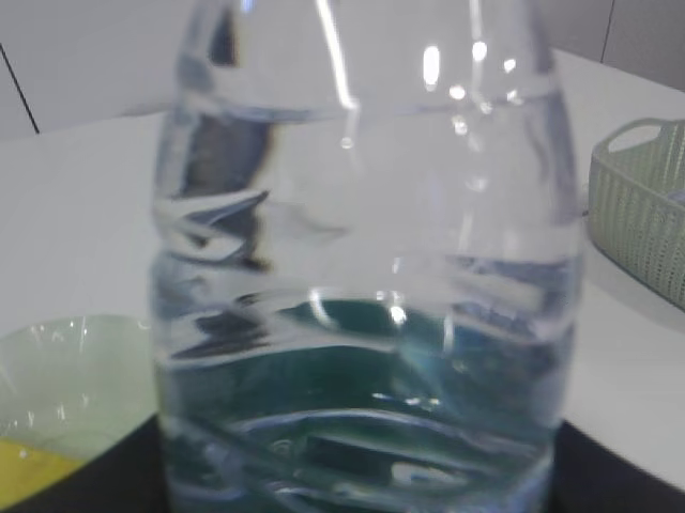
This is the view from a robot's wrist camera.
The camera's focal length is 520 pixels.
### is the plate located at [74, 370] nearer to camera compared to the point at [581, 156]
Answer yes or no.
yes

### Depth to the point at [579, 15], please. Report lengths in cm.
about 116.8 cm

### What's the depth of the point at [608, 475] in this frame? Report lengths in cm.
about 6.8 cm

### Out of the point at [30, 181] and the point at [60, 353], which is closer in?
the point at [60, 353]

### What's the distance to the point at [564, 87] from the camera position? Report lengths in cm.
about 84.7 cm

